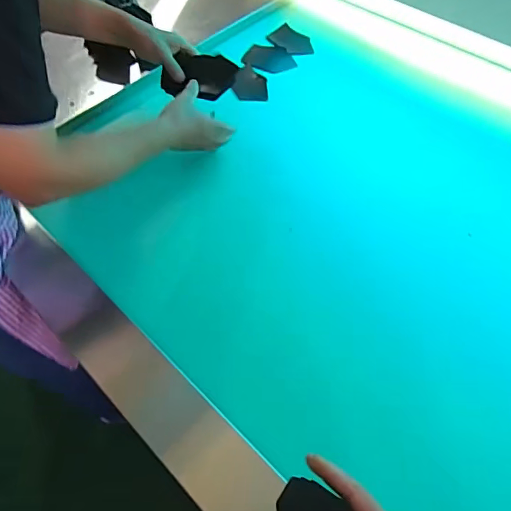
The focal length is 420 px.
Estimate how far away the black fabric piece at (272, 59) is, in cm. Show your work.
Edge pixels: (244, 54), (297, 66)
True size ~ 13.4 cm
Size in pixels = sqrt((297 - 244)**2 + (66 - 54)**2) = 54 px
Distance from the camera = focal length * true size / size in pixels = 420 * 13.4 / 54 = 104.2 cm
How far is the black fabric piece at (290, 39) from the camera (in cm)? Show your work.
Edge pixels: (274, 30), (312, 54)
True size ~ 11.5 cm
Size in pixels = sqrt((312 - 274)**2 + (54 - 30)**2) = 45 px
Distance from the camera = focal length * true size / size in pixels = 420 * 11.5 / 45 = 107.3 cm
